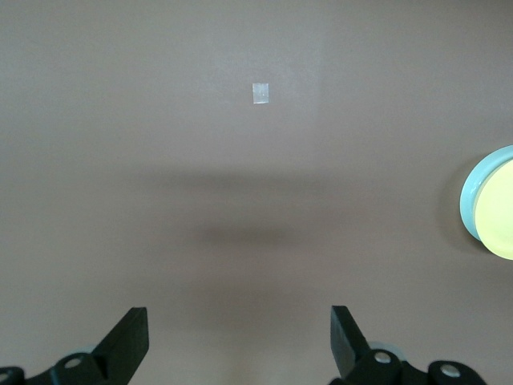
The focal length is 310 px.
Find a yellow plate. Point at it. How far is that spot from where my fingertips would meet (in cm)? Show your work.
Where the fingertips would meet: pixel (239, 313), depth ~ 16.4 cm
Yellow plate: pixel (498, 214), depth ~ 49.5 cm
Ahead = object depth - fingertip depth = 49.5 - 16.4 = 33.1 cm
Right of the fingertips ~ 39.5 cm
Down from the fingertips ~ -3.2 cm
Straight-line distance = sqrt(ahead**2 + right**2 + down**2) = sqrt(33.1**2 + 39.5**2 + (-3.2)**2) = 51.6 cm
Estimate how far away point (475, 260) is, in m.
0.557
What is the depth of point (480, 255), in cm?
55.5
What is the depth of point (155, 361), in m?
0.596
